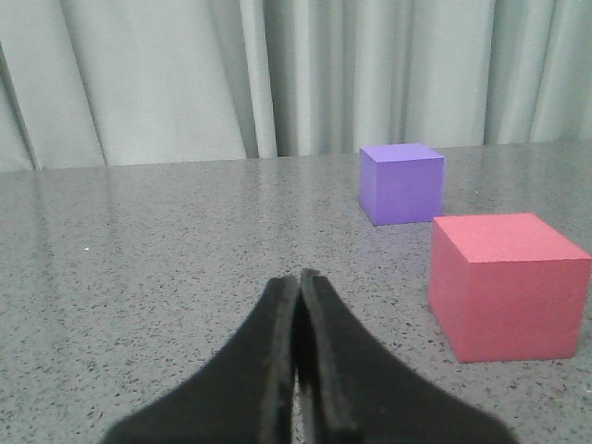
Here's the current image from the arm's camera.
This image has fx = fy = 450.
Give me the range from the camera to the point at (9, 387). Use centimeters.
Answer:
23.4 centimeters
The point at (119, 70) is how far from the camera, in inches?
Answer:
23.9 inches
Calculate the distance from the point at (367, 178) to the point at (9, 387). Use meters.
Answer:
0.311 meters
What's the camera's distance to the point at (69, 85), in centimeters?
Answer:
60.0 centimeters
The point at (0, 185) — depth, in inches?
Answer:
22.8 inches
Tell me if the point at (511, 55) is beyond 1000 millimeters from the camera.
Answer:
no
